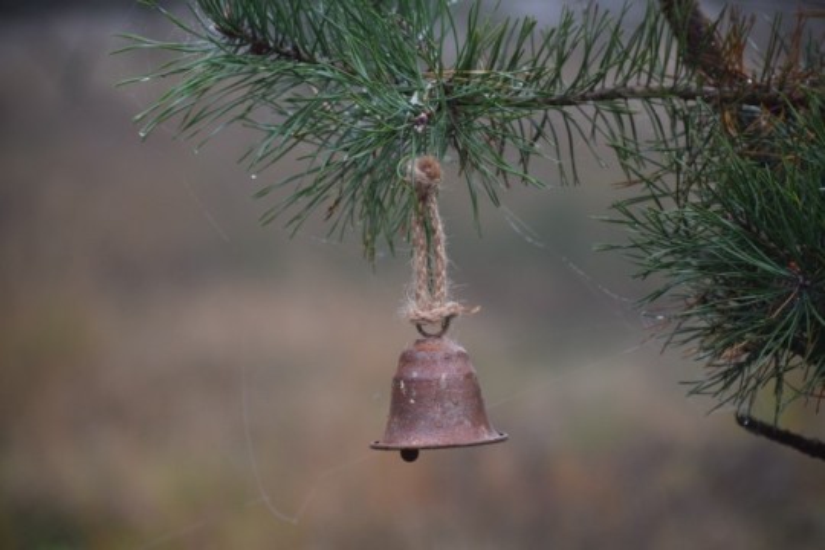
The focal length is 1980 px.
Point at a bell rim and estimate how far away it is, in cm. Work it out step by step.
Location: (437, 445)
Endpoints: (372, 448), (509, 436)
Apparent size = √((509 - 372)² + (448 - 436)²) = 138 px
Actual size ≈ 5.8 cm
Distance = focal length · actual size / apparent size = 1980 · 5.8 / 138 = 83.2 cm
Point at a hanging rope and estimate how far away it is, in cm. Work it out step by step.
Location: (430, 254)
Endpoints: (423, 156), (436, 336)
Apparent size = √((436 - 423)² + (336 - 156)²) = 180 px
Actual size ≈ 7.6 cm
Distance = focal length · actual size / apparent size = 1980 · 7.6 / 180 = 83.6 cm
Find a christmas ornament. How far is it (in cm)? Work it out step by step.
Location: (433, 358)
Endpoints: (427, 156), (439, 446)
Apparent size = √((439 - 427)² + (446 - 156)²) = 290 px
Actual size ≈ 12.2 cm
Distance = focal length · actual size / apparent size = 1980 · 12.2 / 290 = 83.3 cm
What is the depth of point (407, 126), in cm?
79.7
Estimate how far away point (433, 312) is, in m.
0.836
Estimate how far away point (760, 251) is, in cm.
80.7
